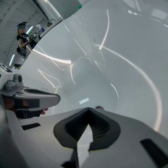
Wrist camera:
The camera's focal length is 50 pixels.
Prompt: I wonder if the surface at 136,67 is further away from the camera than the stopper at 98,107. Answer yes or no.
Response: no

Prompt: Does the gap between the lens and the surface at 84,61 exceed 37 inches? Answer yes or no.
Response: no

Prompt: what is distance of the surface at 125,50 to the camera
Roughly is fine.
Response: 0.14 metres

